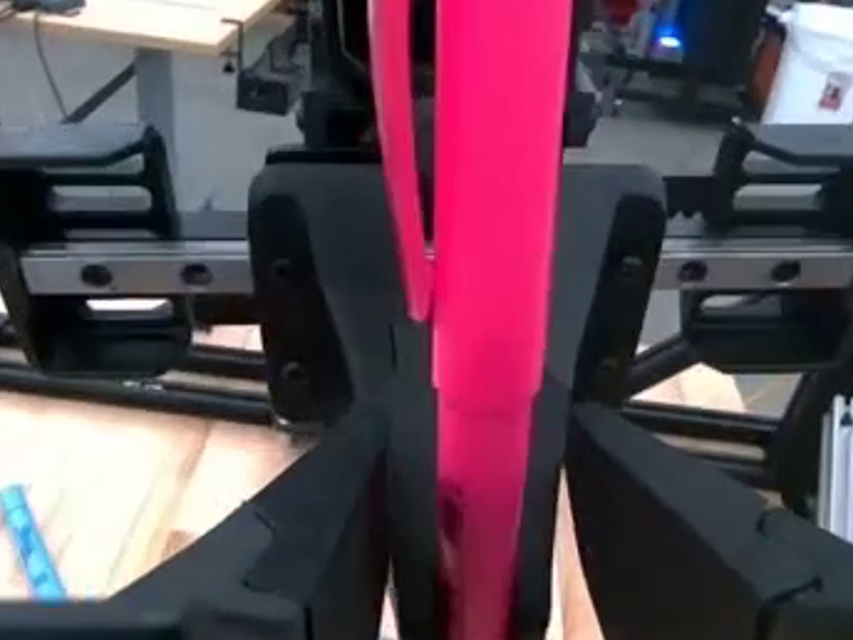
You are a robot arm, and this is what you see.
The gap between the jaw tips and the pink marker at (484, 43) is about 2.3 inches.
